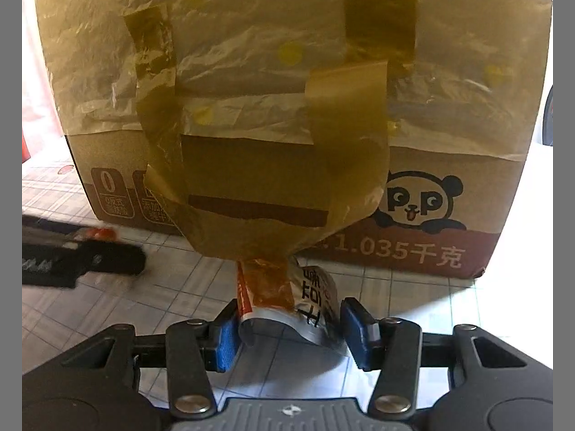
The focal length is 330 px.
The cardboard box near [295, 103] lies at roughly 143 millimeters from the camera.
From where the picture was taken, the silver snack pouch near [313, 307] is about 125 millimeters away.
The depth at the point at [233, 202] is 190 millimeters.
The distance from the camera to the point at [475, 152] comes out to 132 millimeters.
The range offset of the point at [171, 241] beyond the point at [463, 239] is 64 millimeters.
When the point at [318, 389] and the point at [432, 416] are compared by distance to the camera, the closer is the point at [432, 416].
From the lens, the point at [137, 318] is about 172 millimeters away.
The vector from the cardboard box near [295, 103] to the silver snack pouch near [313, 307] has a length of 86 millimeters.
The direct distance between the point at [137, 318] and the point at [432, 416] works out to 166 millimeters.
